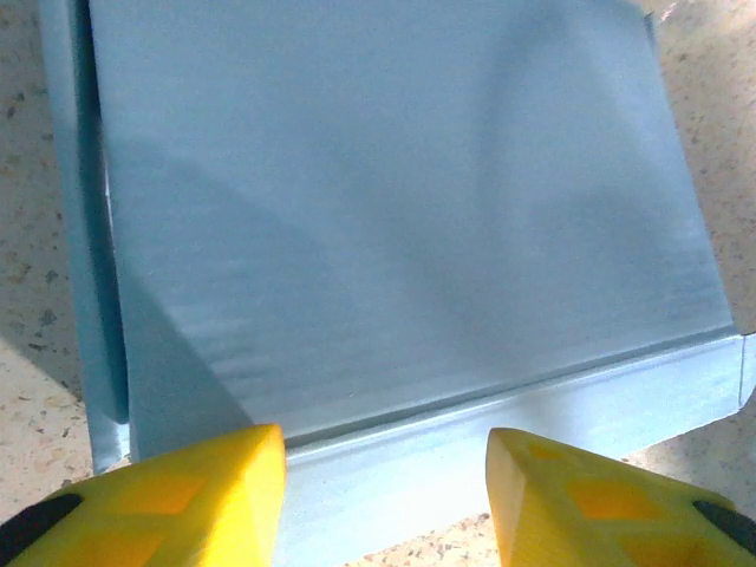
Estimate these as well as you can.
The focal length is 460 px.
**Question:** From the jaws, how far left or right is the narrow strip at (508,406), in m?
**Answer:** 0.032 to the right

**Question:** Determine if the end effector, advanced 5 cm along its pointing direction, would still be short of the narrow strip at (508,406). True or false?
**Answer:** False

